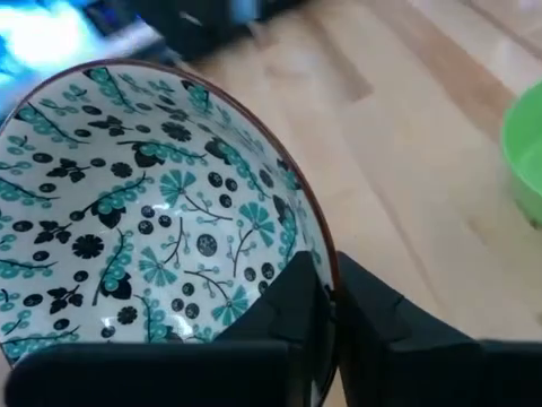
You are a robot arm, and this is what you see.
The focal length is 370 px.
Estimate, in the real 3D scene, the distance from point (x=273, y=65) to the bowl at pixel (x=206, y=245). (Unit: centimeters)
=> It comes to 31.8 cm.
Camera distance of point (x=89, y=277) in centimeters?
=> Estimated at 16.5 cm.
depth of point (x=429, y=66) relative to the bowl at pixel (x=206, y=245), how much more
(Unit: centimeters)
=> Estimated 17.3 cm.
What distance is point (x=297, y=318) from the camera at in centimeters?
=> Looks like 6.6 cm.
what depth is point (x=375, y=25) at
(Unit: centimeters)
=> Close to 39.2 cm.
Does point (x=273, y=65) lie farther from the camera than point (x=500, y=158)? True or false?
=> True
